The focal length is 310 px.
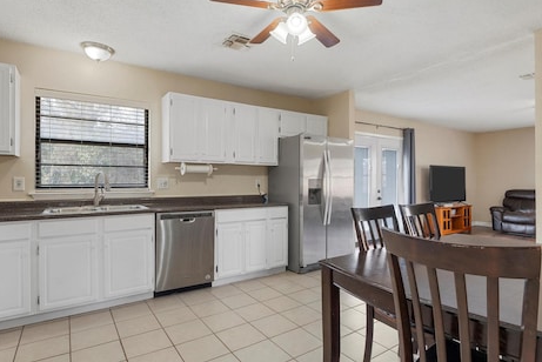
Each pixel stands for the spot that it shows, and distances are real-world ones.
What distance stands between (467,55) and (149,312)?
4.07 m

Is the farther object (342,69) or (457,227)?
(457,227)

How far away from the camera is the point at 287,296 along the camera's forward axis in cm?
318

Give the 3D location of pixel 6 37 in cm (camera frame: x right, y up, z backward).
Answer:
(-242, 132, -290)

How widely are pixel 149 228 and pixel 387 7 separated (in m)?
2.86

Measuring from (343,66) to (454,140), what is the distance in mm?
5450

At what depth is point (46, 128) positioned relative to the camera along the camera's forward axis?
10.5 ft

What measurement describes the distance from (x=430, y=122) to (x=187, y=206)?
575 cm

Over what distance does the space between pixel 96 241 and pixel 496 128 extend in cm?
854

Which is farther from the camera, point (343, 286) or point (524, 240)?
point (524, 240)

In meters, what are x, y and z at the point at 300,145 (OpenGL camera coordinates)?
(0.38, 0.45, -3.88)

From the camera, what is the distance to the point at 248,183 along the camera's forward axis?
4381mm

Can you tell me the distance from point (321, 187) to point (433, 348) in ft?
9.02

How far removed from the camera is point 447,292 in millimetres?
1135

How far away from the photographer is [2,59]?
117 inches

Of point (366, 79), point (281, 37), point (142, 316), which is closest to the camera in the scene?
point (281, 37)

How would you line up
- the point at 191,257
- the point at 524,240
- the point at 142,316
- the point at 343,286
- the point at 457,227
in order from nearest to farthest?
the point at 343,286
the point at 142,316
the point at 191,257
the point at 524,240
the point at 457,227

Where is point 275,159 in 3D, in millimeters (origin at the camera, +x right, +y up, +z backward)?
(77, 299, -4265)

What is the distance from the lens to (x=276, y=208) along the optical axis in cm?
394

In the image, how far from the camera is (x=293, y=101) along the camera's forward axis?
4.84 meters

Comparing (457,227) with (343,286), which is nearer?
(343,286)

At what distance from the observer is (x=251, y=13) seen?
2.43m

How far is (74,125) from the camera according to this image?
3315 mm
